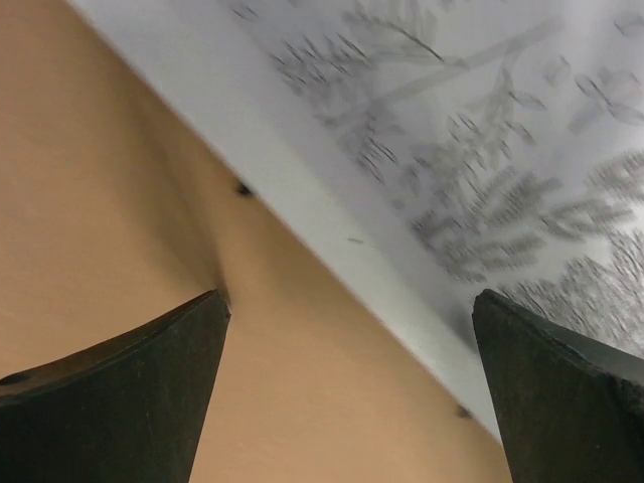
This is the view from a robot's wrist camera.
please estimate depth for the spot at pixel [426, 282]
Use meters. 0.154 m
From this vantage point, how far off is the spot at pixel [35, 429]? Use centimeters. 6.3 cm
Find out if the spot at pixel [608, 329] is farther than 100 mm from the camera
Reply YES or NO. YES
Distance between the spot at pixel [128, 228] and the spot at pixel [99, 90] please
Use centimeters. 5.0 cm
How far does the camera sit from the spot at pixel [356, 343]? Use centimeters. 17.9 cm
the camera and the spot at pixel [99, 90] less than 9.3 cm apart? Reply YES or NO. NO
